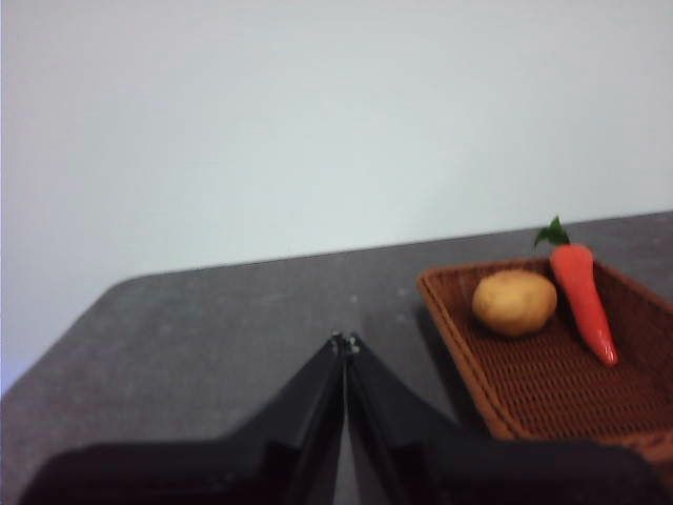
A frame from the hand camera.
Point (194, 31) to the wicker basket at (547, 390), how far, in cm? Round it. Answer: 62
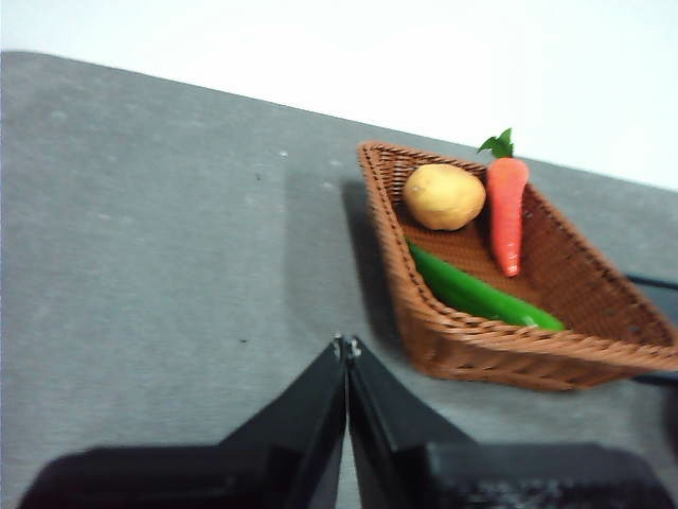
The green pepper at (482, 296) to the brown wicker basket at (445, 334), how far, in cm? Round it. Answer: 9
